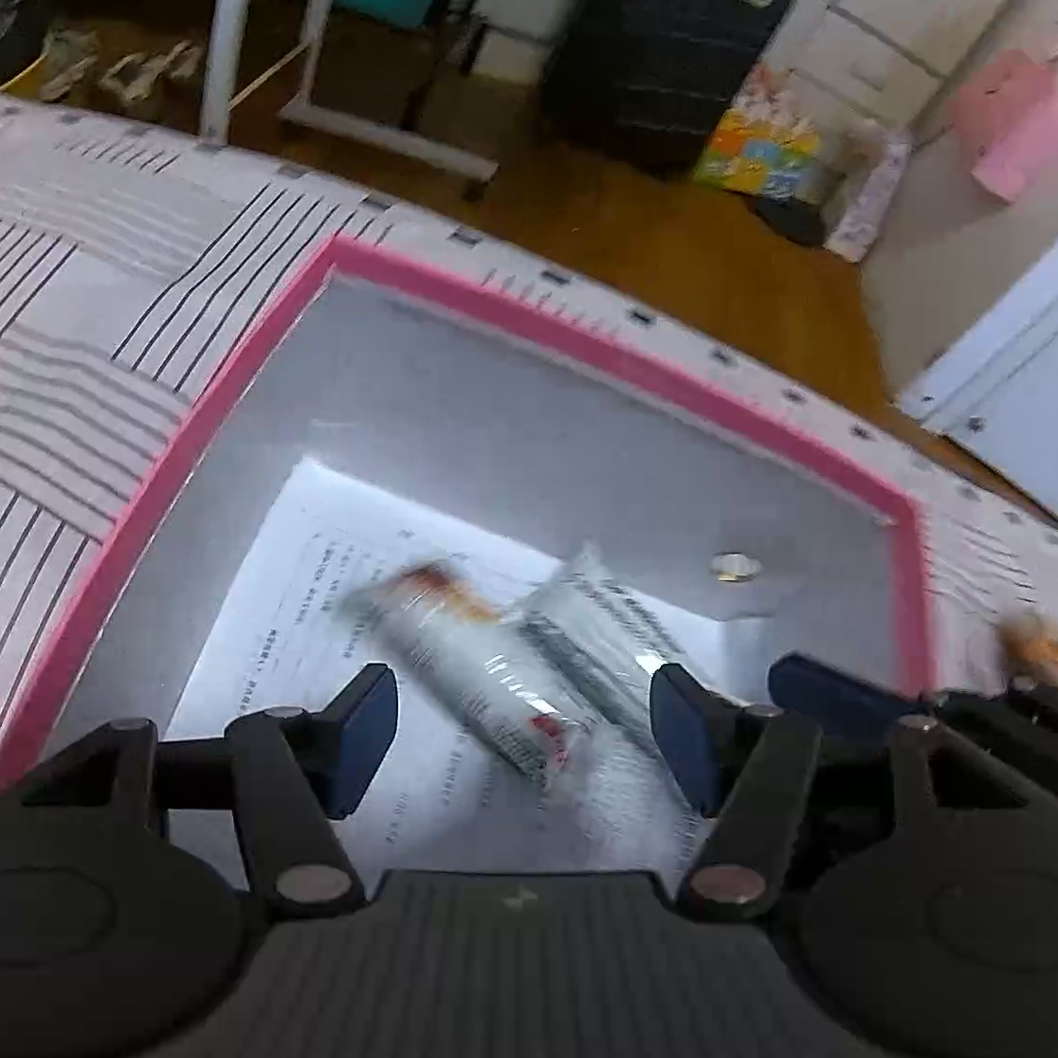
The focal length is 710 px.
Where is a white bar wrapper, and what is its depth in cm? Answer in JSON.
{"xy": [478, 665], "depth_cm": 22.0}
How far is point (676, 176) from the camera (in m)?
1.370
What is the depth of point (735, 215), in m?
1.411
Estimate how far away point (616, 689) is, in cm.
23.5
